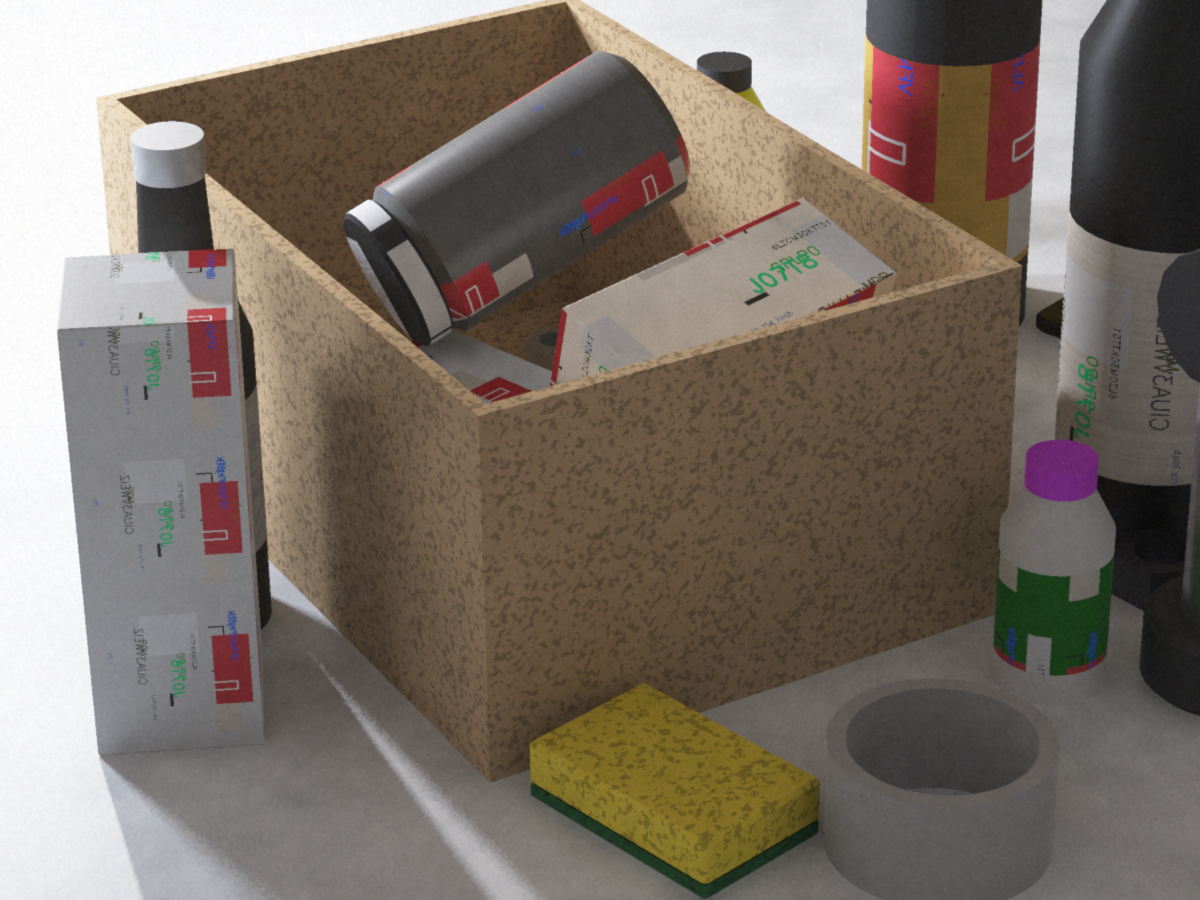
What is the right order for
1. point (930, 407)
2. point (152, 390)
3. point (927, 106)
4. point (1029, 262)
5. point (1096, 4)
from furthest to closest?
point (1096, 4) > point (1029, 262) > point (927, 106) > point (930, 407) > point (152, 390)

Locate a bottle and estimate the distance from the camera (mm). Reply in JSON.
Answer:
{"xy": [1054, 579], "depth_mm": 1370}

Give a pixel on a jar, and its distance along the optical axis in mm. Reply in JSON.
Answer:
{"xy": [519, 197], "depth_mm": 1451}

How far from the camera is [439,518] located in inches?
52.36

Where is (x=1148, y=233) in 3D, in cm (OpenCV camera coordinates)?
(23.8, -9.4, 142.9)

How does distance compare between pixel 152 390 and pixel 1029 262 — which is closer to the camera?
pixel 152 390

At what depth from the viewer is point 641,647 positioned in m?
1.365

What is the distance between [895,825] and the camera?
4.135ft

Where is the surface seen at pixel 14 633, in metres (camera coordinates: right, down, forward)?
(-0.259, 0.081, 1.460)

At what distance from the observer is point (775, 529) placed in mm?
1376

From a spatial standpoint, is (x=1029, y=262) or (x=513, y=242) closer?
(x=513, y=242)

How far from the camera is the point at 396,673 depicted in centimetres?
141.2

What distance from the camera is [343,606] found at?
1.447m

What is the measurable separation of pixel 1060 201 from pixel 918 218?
44.4 centimetres

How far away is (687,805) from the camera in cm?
129.0

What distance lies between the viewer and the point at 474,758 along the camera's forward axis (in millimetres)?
1361

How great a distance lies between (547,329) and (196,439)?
15.90 inches

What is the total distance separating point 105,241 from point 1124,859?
2.502 feet

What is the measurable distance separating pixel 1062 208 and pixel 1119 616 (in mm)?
441
